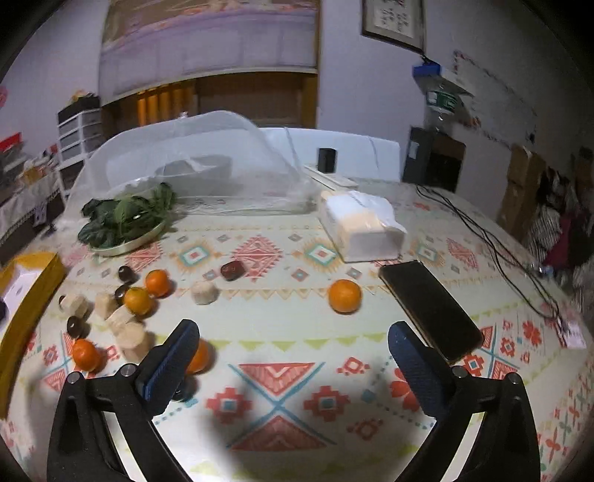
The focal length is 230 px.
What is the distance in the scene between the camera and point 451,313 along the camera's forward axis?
0.212 m

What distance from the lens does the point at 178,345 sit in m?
0.083

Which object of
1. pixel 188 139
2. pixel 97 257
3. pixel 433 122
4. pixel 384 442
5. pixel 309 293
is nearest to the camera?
pixel 384 442

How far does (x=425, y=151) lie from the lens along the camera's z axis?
1.131 m

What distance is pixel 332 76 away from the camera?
3.367ft

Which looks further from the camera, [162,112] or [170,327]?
[162,112]

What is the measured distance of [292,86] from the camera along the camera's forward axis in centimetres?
114.5

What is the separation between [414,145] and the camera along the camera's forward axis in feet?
4.020

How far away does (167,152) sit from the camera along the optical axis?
0.451m

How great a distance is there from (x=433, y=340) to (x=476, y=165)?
81.50 inches

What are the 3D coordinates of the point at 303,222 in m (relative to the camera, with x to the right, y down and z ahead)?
(0.017, -0.058, 0.394)

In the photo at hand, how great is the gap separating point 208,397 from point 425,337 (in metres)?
0.212

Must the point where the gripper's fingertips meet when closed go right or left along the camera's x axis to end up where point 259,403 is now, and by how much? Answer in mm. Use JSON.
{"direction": "left", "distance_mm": 28}

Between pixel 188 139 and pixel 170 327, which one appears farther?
pixel 188 139

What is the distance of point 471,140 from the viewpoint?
4.119 ft

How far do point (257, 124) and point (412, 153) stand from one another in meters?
1.034

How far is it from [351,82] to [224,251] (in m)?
1.352

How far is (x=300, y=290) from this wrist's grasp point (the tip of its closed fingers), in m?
0.131

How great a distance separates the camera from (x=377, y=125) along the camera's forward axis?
4.016 feet

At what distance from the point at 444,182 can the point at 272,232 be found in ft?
4.507

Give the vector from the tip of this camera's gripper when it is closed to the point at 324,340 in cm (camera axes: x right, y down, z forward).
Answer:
(2.8, 4.3, 7.6)

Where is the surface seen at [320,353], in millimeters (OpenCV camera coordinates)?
(25, 89, 194)

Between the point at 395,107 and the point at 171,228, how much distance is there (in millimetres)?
1495

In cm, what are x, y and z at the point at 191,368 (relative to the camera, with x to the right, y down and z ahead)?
(-8.3, 9.1, 15.5)

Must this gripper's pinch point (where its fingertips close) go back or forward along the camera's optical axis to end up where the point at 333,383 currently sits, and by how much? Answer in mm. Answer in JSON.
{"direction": "forward", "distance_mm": 40}

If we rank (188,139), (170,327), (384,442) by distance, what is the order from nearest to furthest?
(384,442)
(170,327)
(188,139)
